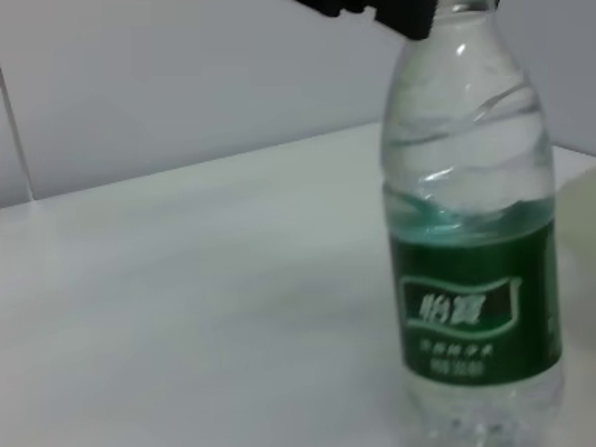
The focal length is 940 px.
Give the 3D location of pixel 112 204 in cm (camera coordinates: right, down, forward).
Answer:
(-15.7, -1.6, 80.0)

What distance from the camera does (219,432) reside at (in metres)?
0.426

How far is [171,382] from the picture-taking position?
0.479m

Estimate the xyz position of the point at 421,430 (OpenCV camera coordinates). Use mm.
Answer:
(53, 88, 398)

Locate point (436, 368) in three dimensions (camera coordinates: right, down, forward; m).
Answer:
(0.052, 0.055, 0.353)

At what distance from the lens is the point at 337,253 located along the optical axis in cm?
62.0

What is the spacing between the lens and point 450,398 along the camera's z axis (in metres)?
0.356

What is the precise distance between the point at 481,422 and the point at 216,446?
122mm

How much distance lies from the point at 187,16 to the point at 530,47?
304 millimetres

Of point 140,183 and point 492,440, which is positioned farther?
point 140,183

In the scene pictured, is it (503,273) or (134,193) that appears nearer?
(503,273)

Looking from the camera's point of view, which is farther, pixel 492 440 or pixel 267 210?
pixel 267 210

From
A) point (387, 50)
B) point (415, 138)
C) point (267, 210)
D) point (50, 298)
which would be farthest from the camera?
point (387, 50)

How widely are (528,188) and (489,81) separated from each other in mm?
40

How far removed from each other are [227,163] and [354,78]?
0.525 feet

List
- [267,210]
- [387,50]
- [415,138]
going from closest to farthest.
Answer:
1. [415,138]
2. [267,210]
3. [387,50]

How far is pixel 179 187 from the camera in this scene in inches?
32.26

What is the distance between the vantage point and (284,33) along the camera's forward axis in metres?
0.892

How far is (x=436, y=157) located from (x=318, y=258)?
293mm

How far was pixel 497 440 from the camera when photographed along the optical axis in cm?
36.7

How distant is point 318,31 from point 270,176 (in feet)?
0.568

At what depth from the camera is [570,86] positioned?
2.443 ft

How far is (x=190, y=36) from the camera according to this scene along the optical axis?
863mm
